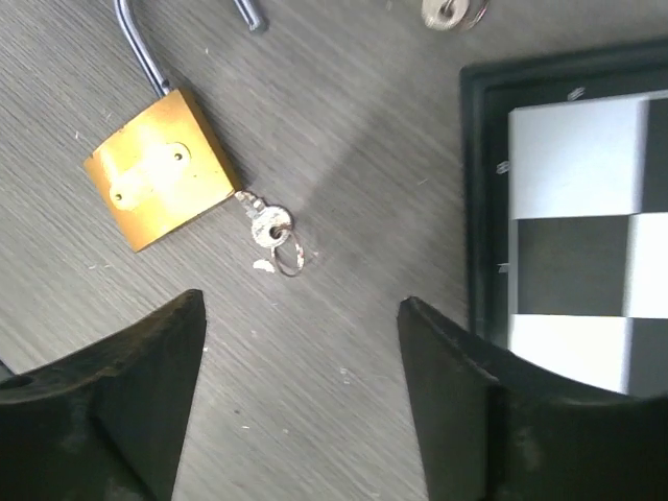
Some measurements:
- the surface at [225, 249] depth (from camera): 8.5 inches
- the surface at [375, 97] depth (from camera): 7.0 inches
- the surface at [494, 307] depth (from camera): 6.6 inches
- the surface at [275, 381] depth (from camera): 9.1 inches
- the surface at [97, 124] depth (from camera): 8.5 inches
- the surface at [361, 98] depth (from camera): 7.1 inches
